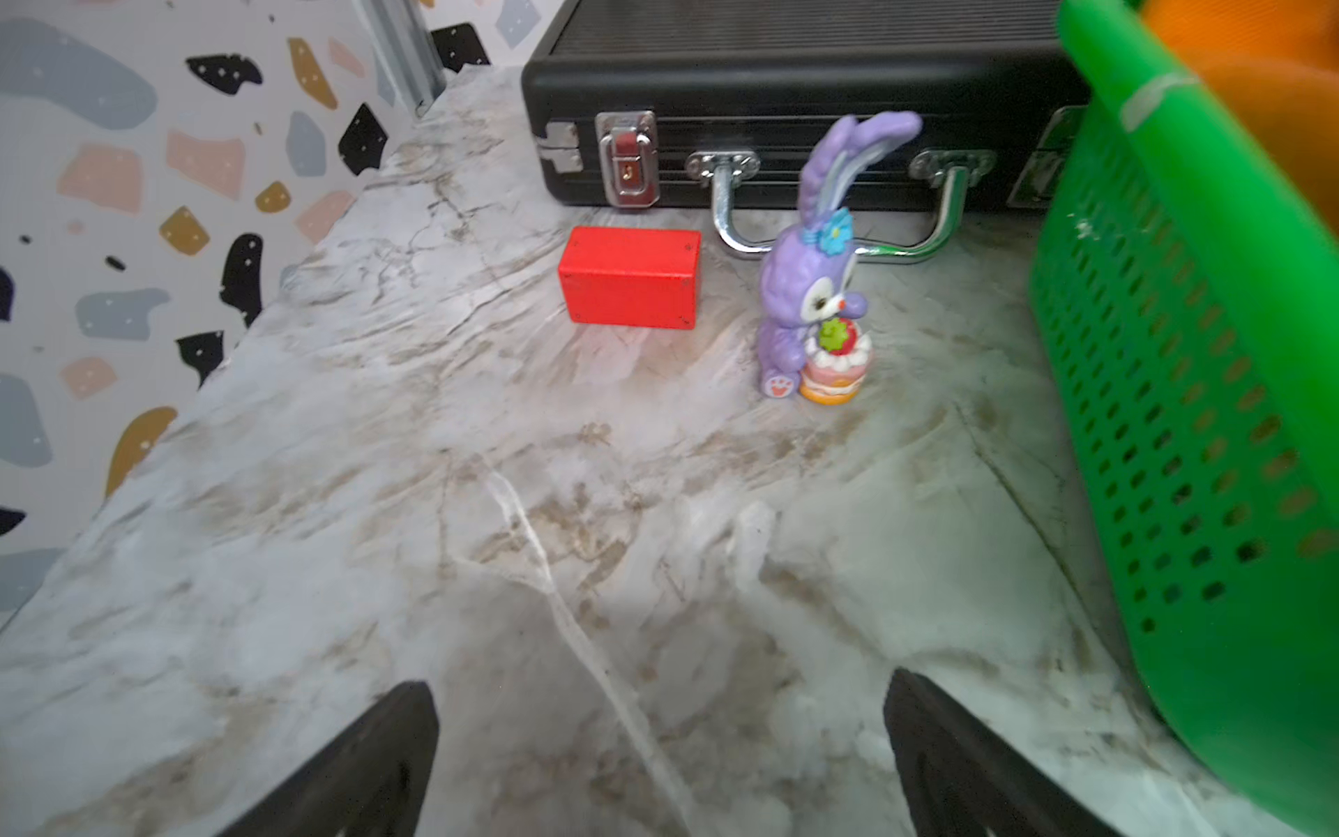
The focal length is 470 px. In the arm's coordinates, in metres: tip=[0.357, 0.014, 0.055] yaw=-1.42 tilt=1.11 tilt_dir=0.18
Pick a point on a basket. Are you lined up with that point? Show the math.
Basket: at (1160, 234)
Spot straight below the gripper: (672, 721)
Error right in the picture ≈ 0.125 m
Error up in the picture ≈ 0.087 m
Picture right, in the arm's axes = (cos(yaw), sin(yaw)) = (cos(-1.42), sin(-1.42)) = (0.150, -0.989)
Picture up, in the arm's axes = (-sin(yaw), cos(yaw)) = (0.989, 0.150)
Move = error right × picture right + error up × picture up = 0.125 × (0.150, -0.989) + 0.087 × (0.989, 0.150) = (0.105, -0.111) m
Target = tip + move = (0.357, 0.014) + (0.105, -0.111) = (0.462, -0.097) m
Length of the move = √(0.105² + (-0.111)²) = 0.153 m
Lined up (within 0.02 m)? 0.153 ≥ 0.02, so no
